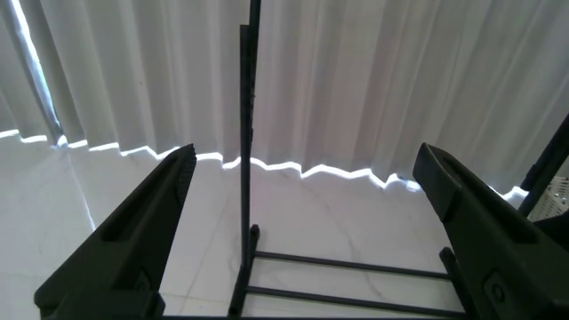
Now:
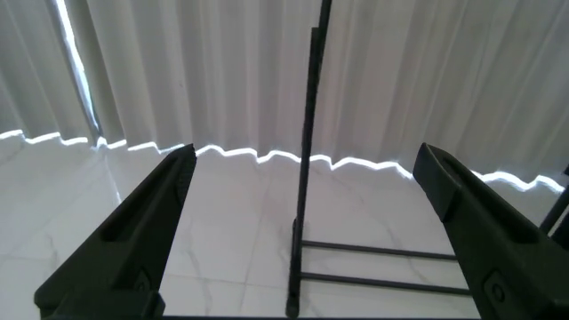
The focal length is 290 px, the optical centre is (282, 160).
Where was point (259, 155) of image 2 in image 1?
[225, 160]
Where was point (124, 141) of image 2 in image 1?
[85, 141]
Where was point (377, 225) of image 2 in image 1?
[339, 236]
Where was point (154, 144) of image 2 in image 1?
[117, 145]
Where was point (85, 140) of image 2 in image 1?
[45, 138]
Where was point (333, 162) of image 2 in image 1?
[304, 170]
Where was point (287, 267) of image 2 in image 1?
[234, 279]
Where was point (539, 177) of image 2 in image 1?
[515, 188]
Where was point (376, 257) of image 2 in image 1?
[332, 271]
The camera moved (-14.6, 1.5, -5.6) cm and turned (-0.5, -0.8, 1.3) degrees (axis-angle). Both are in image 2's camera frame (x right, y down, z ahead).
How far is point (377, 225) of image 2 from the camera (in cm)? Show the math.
Same point in image 1: (339, 236)
Lens distortion: small
With the camera's turn undone = (339, 236) rotated by (0.5, 0.8, -1.3) degrees = (345, 232)
Shift in x = 345 - 377 = -32 px
Pixels from centre = 345 - 282 = 63 px
Depth = (focal length * move right - pixels from centre * move ahead) / shift = (290 * (-14.6) - 63 * (-5.6)) / (-32) = (-4234 - (-352.8)) / (-32) = -3881.2 / (-32) = 121.3 cm
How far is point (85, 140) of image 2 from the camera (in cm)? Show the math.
Same point in image 1: (45, 138)
Lens distortion: small
With the camera's turn undone = (45, 138) rotated by (0.5, 0.8, -1.3) degrees = (51, 141)
Shift in x = 51 - 85 = -34 px
Pixels from centre = 51 - 282 = -231 px
Depth = (focal length * move right - pixels from centre * move ahead) / shift = (290 * (-14.6) - (-231) * (-5.6)) / (-34) = (-4234 - 1293.6) / (-34) = -5527.6 / (-34) = 162.6 cm
